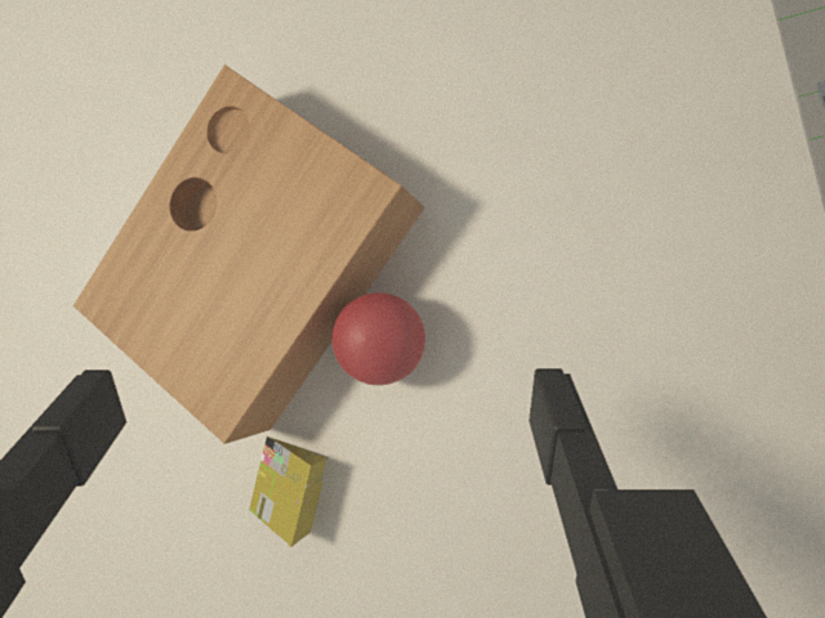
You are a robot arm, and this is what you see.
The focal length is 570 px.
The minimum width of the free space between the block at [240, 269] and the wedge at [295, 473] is 0.4 cm.
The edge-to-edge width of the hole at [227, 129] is 2.7 cm.
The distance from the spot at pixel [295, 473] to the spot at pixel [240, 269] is 11.9 cm.
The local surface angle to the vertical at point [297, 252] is 90°.
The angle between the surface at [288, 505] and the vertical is 59°.
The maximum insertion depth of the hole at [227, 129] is 0.5 cm.
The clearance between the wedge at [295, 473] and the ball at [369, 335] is 5.6 cm.
